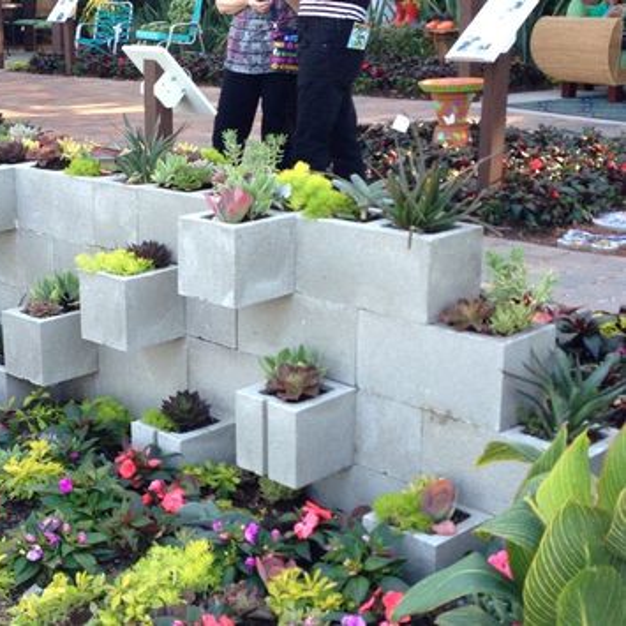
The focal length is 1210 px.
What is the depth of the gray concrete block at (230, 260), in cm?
354.9
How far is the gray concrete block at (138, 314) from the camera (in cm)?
392.0
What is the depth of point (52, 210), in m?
4.590
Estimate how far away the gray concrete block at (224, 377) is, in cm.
403.9
